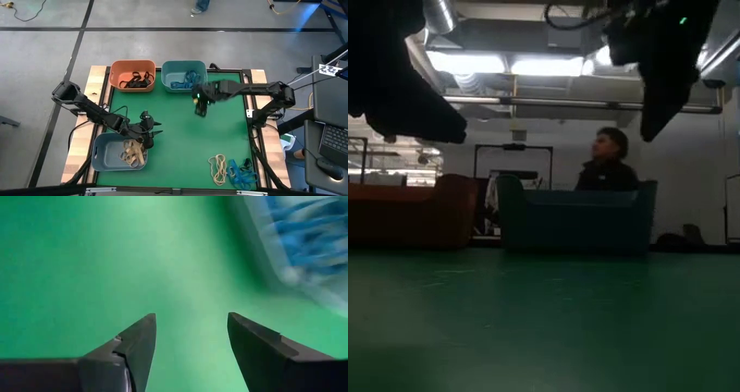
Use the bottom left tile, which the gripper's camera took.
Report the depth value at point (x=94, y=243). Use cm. 25.1 cm.
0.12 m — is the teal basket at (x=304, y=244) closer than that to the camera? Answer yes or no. no
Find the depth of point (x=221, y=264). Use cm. Around 26.5 cm.
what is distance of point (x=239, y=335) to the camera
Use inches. Estimated at 3.5 in.
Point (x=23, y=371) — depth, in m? Roughly 0.035 m.
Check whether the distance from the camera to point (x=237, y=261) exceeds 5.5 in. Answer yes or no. yes
